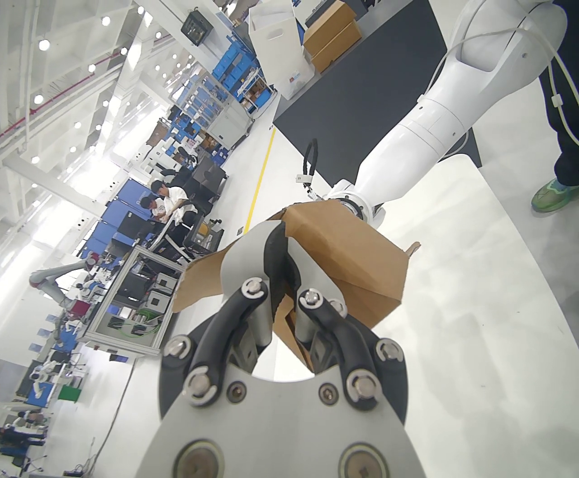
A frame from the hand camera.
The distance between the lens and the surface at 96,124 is 619 centimetres.
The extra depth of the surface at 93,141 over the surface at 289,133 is 517 centimetres.
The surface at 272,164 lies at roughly 329 centimetres from the camera.
